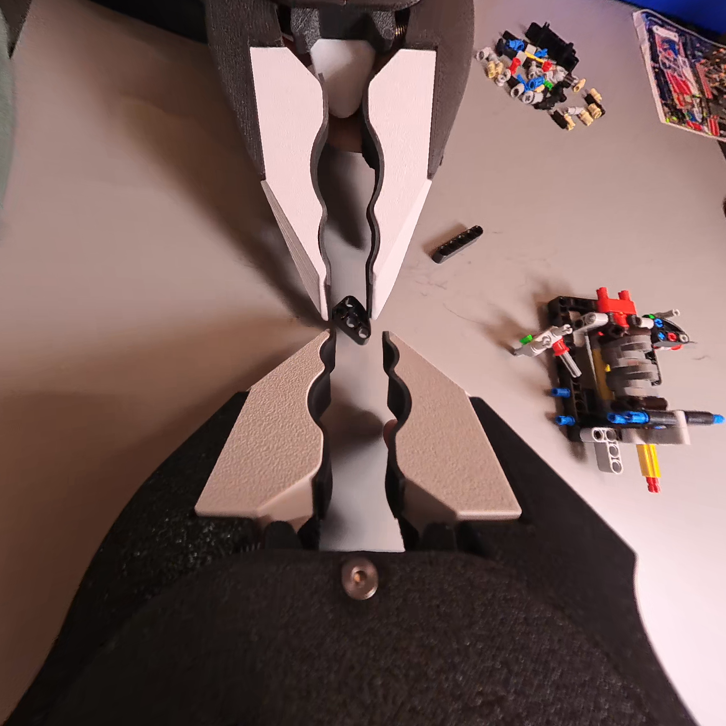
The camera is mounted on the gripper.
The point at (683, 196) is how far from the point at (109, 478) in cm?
~44.7 cm.

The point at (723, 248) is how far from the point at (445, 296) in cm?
~26.1 cm.

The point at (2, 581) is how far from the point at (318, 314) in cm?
~16.3 cm.

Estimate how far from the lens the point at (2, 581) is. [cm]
~11.5 cm.

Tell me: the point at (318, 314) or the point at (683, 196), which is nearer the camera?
The point at (318, 314).

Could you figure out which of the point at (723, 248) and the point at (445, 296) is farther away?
The point at (723, 248).

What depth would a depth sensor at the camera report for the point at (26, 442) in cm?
~12.7 cm.

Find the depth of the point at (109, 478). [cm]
~13.0 cm.

